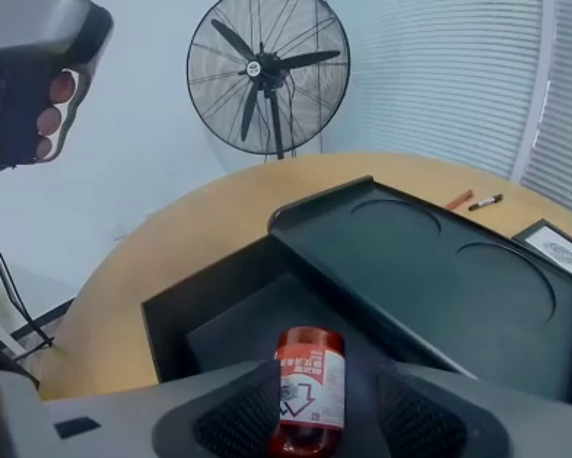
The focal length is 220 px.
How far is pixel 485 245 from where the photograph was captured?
13.6 cm

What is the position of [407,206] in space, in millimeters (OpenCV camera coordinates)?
(121, -25, 201)

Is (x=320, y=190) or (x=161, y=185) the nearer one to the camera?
(x=320, y=190)

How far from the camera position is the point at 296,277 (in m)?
0.22

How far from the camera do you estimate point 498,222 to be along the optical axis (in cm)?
26.8

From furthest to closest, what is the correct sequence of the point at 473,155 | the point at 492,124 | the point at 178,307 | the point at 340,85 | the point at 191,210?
the point at 340,85 > the point at 473,155 > the point at 492,124 > the point at 191,210 > the point at 178,307

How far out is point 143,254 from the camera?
30.9cm

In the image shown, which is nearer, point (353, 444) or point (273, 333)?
point (353, 444)

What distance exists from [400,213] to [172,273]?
0.27 m

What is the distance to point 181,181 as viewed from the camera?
1337 millimetres

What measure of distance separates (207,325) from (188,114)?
131.6 centimetres

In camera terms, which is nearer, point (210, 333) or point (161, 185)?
point (210, 333)

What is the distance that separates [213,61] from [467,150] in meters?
1.10

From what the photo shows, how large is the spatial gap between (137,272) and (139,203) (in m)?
1.25

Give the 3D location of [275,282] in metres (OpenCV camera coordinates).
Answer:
(-0.012, 0.054, 0.221)

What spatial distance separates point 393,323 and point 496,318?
6.6 cm

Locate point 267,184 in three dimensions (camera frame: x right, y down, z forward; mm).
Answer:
(-39, -94, 473)

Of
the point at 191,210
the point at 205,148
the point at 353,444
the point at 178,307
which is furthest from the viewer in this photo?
the point at 205,148

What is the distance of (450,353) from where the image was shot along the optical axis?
77mm

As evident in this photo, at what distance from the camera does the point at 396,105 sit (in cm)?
78.5

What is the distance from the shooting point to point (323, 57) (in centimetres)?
78.0

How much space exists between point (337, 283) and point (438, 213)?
0.444ft

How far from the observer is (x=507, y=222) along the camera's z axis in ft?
0.87
